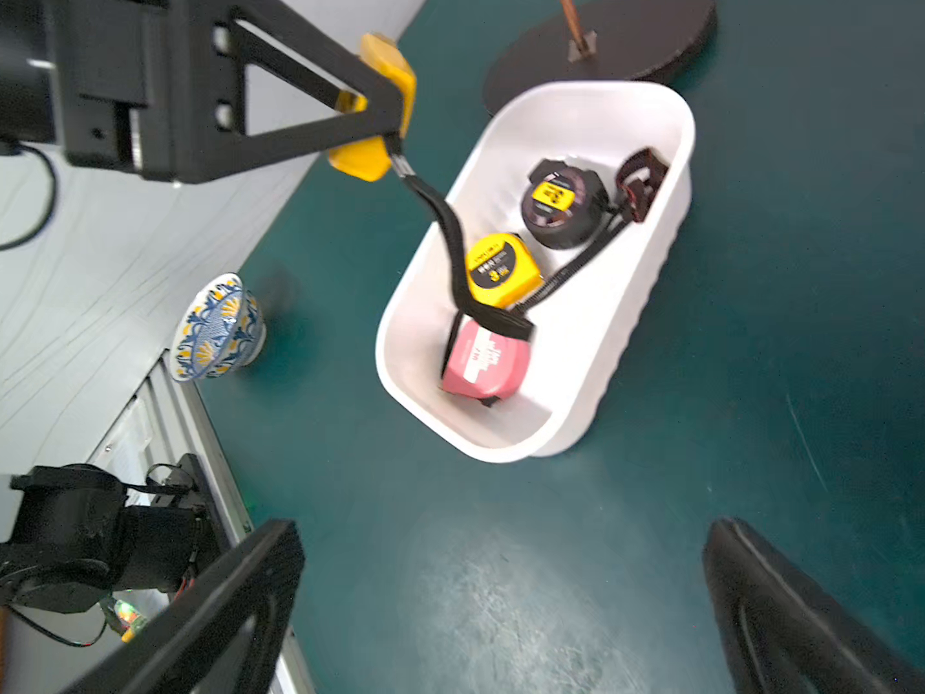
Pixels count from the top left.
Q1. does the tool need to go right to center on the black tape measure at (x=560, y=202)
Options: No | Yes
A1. Yes

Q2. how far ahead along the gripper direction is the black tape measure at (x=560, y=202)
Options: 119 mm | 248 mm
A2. 248 mm

